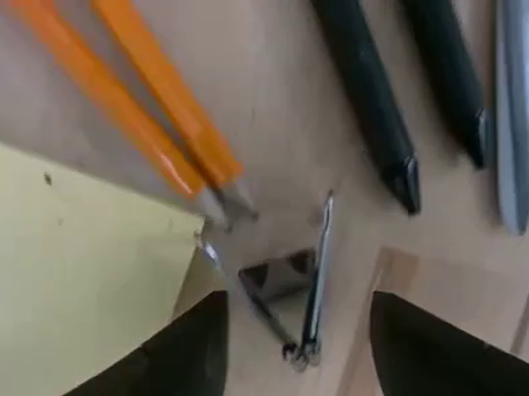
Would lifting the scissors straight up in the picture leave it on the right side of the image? Yes
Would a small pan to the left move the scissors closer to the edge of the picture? Yes
